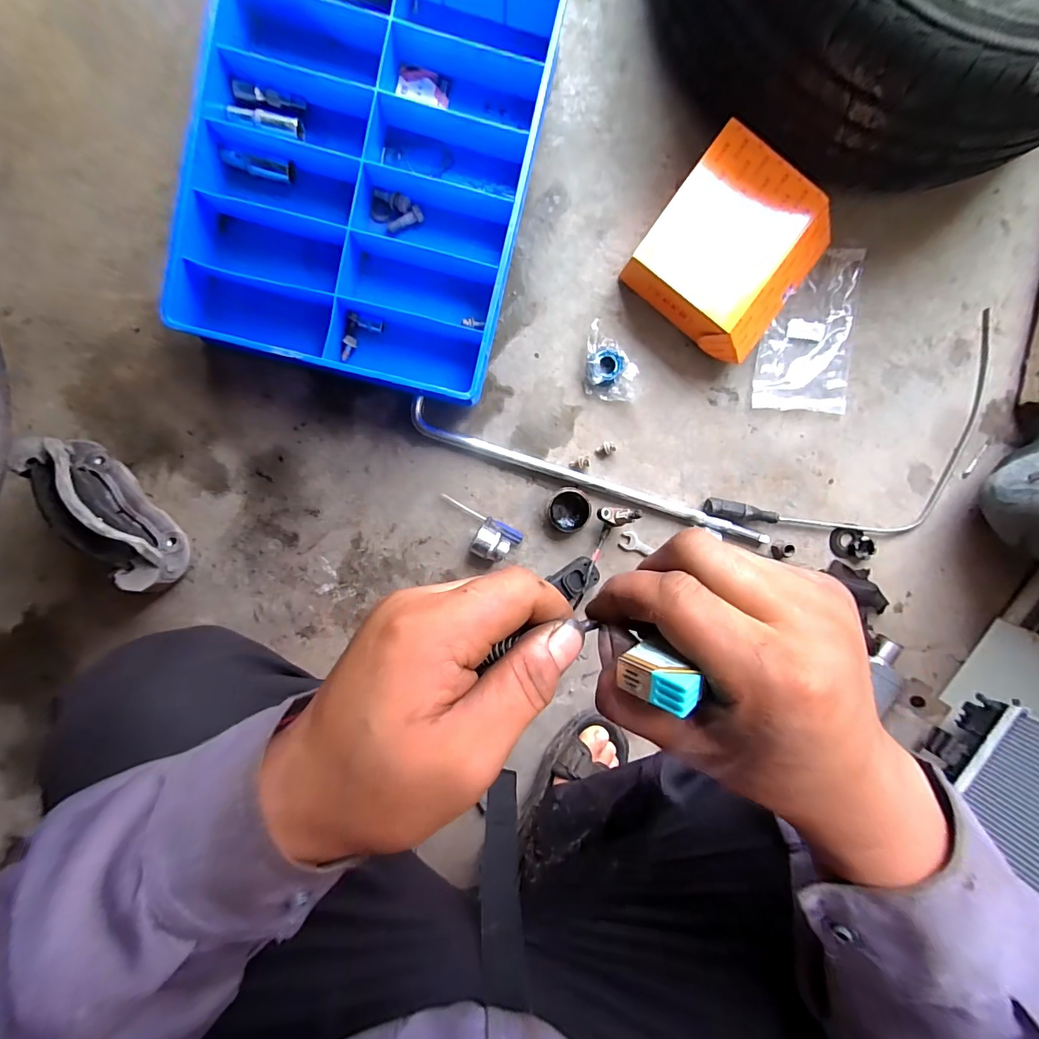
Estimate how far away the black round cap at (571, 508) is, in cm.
58.0
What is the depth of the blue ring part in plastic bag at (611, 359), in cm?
55.7
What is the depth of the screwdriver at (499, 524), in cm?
57.7
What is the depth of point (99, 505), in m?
0.484
